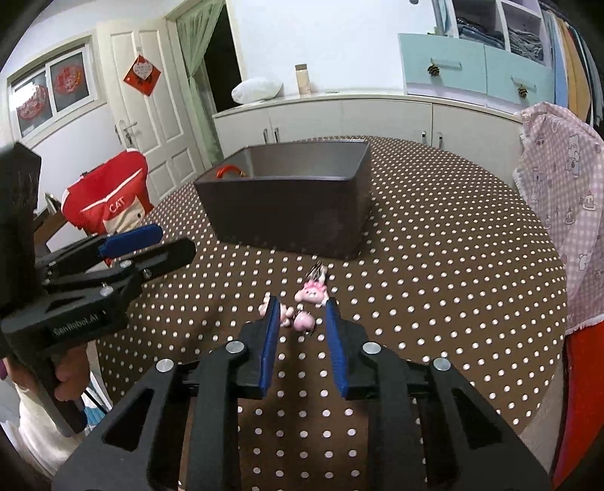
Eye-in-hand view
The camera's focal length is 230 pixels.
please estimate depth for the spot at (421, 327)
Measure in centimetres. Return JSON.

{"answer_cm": 12.2}

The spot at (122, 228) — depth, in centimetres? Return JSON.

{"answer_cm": 77.0}

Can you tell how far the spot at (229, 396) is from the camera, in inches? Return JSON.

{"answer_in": 2.1}

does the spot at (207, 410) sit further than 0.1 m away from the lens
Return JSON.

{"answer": false}

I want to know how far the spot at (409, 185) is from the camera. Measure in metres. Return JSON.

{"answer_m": 0.253}

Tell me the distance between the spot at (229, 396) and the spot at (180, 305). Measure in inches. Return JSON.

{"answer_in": 5.3}

